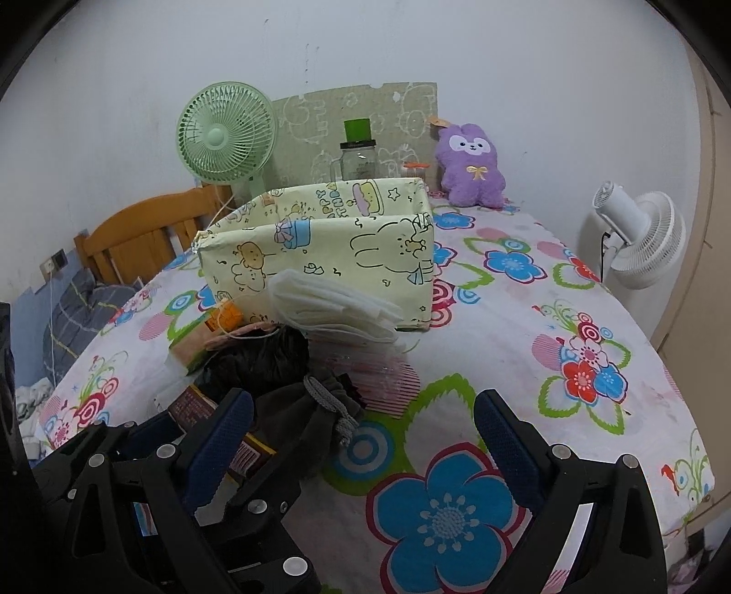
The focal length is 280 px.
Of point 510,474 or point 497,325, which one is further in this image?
point 497,325

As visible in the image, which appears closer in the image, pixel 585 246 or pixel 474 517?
pixel 474 517

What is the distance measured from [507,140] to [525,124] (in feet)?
0.232

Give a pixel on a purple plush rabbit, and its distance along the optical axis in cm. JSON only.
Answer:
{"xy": [471, 167], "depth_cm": 47.4}

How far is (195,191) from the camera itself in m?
0.634

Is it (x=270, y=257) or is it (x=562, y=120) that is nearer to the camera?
(x=270, y=257)

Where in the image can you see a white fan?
(640, 238)

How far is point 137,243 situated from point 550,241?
3.874 feet

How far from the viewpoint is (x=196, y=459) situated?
0.064 meters

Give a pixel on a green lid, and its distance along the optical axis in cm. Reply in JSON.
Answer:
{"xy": [357, 130], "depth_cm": 45.8}

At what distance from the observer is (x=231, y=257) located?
206 millimetres

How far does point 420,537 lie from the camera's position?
0.343 ft

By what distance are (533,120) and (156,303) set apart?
0.871 m

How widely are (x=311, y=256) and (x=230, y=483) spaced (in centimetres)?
16.4

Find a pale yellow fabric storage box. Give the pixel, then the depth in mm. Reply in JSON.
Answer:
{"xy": [320, 242], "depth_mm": 190}

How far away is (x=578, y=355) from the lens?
0.591ft

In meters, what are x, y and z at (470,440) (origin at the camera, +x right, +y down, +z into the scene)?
(0.063, 0.075, 0.146)

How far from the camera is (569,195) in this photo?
0.569 metres

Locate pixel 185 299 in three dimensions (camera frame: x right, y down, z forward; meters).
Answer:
(-0.242, -0.019, 0.328)

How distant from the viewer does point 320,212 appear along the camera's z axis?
321mm

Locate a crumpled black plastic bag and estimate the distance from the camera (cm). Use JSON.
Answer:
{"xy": [261, 357], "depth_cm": 16.3}

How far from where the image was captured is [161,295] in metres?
0.348

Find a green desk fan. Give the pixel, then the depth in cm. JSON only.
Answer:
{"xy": [226, 133], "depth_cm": 38.3}
